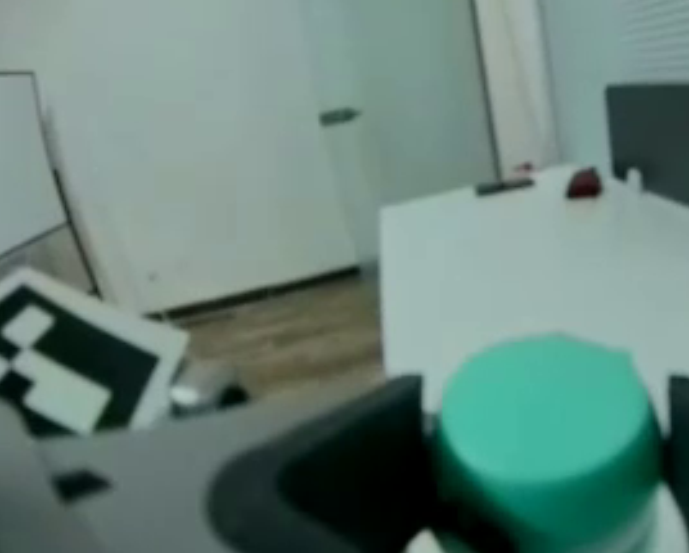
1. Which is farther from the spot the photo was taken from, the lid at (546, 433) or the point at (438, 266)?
the point at (438, 266)
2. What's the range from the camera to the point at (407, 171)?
210.1 cm
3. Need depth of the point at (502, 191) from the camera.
96.2 cm
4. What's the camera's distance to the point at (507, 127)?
210.5 cm
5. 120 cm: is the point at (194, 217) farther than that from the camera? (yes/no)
yes
